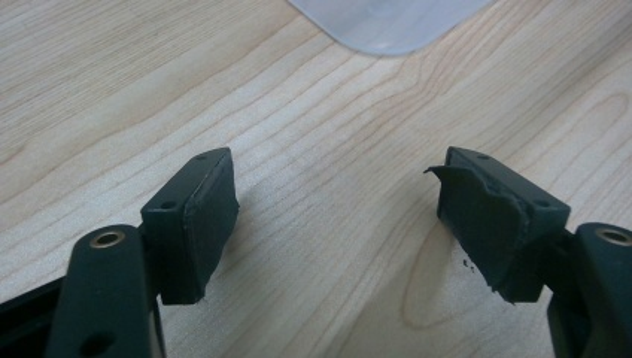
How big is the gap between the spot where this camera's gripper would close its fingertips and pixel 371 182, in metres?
0.009

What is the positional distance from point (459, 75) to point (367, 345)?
10.8 centimetres

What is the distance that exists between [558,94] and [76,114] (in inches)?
7.43

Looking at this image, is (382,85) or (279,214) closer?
(279,214)

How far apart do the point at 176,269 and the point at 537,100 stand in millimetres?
141

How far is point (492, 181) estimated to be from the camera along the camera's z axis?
76 millimetres

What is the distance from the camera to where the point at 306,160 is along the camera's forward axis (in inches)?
4.52

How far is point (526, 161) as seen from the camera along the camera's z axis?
0.381 feet

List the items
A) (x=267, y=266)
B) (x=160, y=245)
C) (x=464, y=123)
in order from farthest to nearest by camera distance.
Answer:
1. (x=464, y=123)
2. (x=267, y=266)
3. (x=160, y=245)

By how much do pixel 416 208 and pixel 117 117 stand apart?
11.5 cm

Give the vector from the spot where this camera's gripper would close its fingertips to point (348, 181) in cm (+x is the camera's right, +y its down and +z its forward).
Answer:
(0.1, -0.1, 0.0)

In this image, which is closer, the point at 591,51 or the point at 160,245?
the point at 160,245

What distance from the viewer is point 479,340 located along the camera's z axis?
9.2 centimetres

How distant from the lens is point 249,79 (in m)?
0.130

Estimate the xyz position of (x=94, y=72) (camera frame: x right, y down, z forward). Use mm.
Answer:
(-90, -44, 131)

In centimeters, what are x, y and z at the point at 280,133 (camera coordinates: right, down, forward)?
(-1.3, -1.7, 11.9)

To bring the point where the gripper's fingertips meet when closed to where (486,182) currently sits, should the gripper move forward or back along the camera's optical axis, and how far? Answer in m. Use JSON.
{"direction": "back", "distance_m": 0.035}

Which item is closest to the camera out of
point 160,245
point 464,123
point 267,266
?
point 160,245

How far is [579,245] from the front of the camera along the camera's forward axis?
0.203 ft

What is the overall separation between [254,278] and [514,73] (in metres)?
0.130

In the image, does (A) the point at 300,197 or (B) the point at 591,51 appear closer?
(A) the point at 300,197

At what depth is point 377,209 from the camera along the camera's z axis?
4.24 inches

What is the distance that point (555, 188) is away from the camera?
0.112 meters

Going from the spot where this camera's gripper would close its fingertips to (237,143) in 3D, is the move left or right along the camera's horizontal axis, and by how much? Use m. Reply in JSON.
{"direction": "left", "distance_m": 0.038}

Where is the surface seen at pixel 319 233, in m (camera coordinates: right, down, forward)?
(0.001, 0.017, 0.104)

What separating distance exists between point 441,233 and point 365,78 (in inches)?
2.64

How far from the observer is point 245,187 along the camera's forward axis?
11.1 cm
